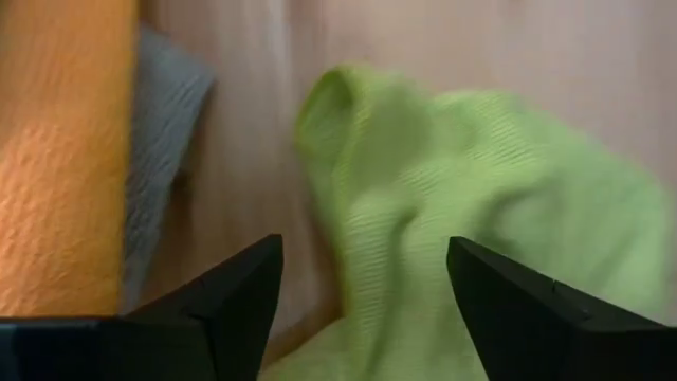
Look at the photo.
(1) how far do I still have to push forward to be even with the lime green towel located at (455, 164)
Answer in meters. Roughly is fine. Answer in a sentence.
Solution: The gripper's remaining advance to be level with the lime green towel located at (455, 164) is 0.03 m.
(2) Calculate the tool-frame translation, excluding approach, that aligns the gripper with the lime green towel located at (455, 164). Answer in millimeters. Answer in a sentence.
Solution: In the tool frame, pointing the fingers straight at the lime green towel located at (455, 164) calls for a shift of 33 mm to the right and 21 mm up.
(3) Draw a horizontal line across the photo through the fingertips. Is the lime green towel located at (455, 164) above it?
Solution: Yes.
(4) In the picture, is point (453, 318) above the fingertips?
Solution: No.
